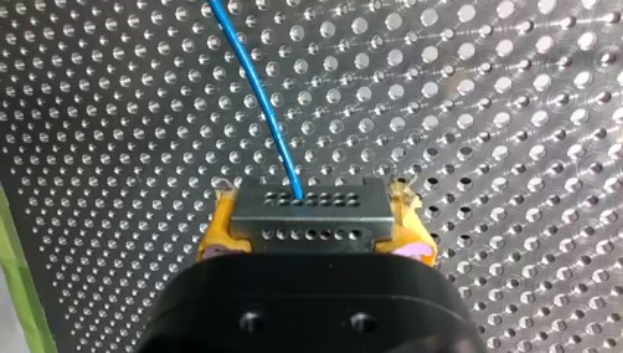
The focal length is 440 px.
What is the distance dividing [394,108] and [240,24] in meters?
0.114

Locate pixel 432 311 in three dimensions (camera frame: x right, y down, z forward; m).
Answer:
(0.021, 0.022, 0.076)

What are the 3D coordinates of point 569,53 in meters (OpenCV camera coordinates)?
(0.139, -0.069, 0.236)

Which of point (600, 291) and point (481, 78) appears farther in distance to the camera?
point (600, 291)

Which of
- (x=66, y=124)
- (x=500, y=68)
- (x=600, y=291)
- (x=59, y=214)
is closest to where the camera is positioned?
(x=500, y=68)

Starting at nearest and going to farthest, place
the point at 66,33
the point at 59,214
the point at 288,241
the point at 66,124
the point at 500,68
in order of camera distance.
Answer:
the point at 288,241, the point at 500,68, the point at 66,33, the point at 66,124, the point at 59,214

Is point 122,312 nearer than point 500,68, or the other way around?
point 500,68

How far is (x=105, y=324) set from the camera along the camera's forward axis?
45.0 centimetres

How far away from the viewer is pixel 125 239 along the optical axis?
39.5cm

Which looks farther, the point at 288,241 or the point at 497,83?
the point at 497,83

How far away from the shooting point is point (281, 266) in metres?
0.085

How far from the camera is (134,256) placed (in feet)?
1.312

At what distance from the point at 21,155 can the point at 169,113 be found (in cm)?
17.0

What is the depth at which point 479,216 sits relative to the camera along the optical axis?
0.285 meters

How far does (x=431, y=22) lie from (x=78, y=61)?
0.867 ft

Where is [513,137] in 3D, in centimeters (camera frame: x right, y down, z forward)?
(12.0, -2.6, 26.1)

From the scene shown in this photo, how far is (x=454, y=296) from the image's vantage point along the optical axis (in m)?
0.085

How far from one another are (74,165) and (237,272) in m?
0.353

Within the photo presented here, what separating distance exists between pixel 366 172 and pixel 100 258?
0.274 meters

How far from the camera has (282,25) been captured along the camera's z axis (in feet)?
0.917

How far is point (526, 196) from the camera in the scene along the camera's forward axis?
0.889 feet

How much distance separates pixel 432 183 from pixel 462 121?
0.147ft

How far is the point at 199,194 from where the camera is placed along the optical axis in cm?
35.0
